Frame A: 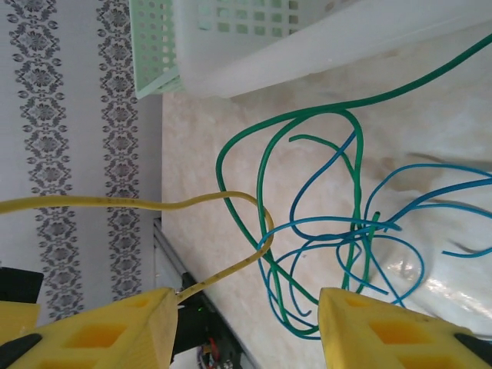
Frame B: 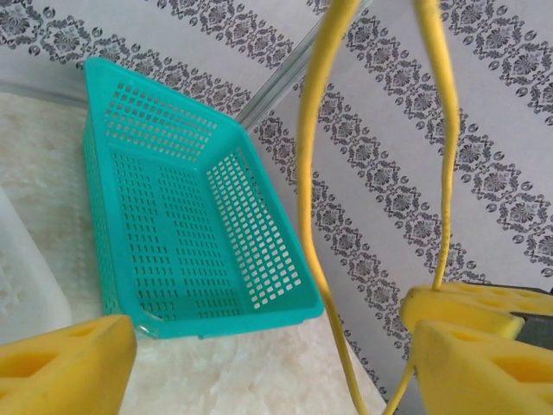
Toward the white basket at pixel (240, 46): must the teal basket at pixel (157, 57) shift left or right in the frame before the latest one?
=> right
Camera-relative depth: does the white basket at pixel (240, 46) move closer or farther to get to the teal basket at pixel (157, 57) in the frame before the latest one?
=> farther
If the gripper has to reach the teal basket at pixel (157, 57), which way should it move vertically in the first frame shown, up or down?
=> up
